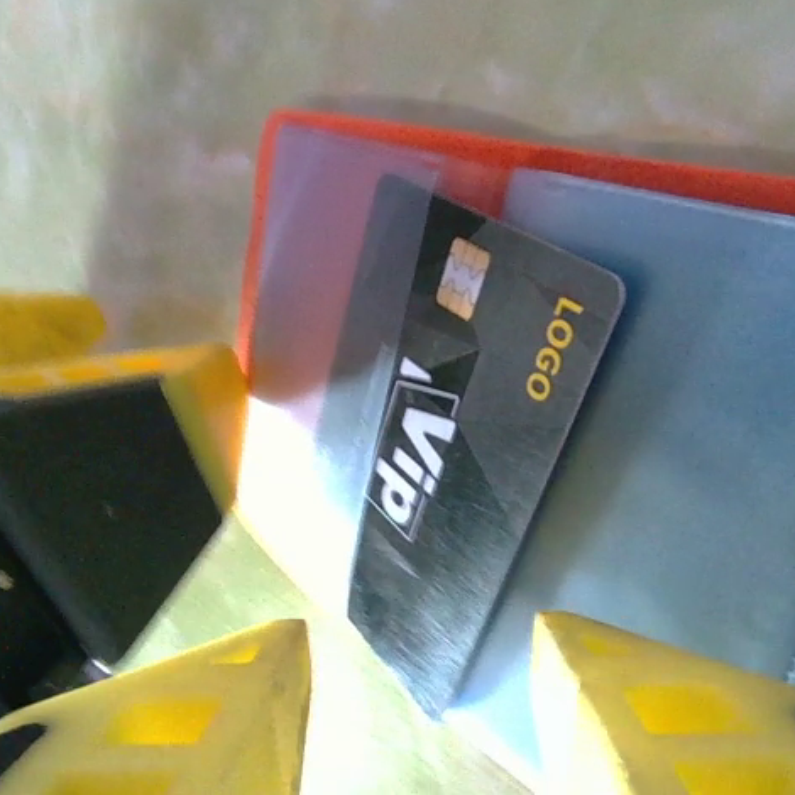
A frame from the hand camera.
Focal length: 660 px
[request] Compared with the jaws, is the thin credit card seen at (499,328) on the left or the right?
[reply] Right
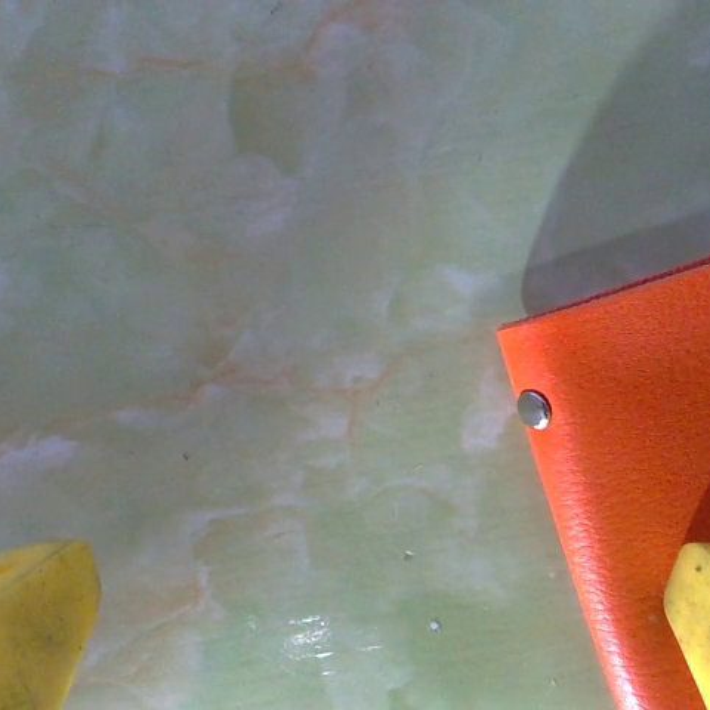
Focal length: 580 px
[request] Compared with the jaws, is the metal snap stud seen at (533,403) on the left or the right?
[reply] Right
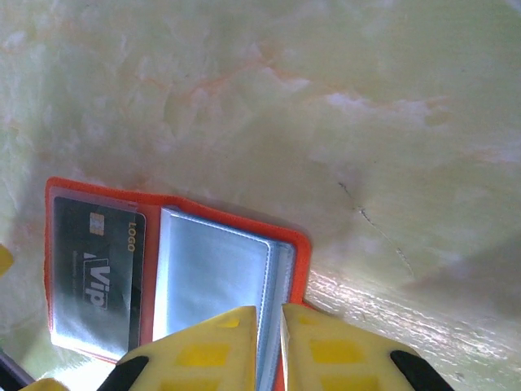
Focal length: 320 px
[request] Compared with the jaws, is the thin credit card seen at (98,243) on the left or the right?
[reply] Left
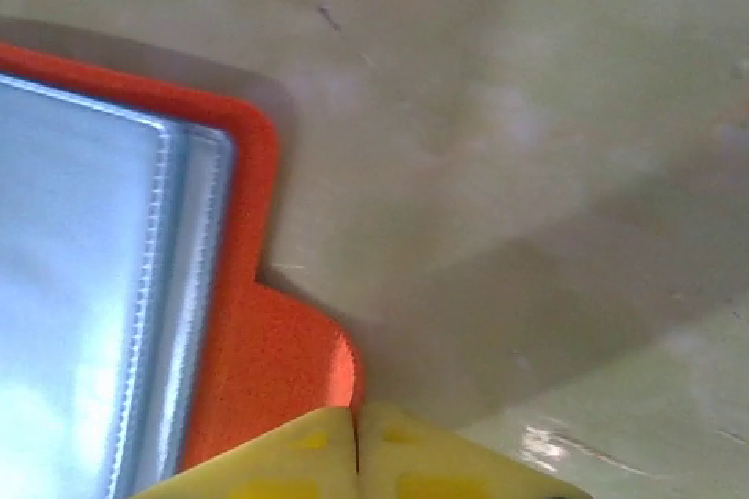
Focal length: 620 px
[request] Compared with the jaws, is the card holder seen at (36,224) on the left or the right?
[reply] Left
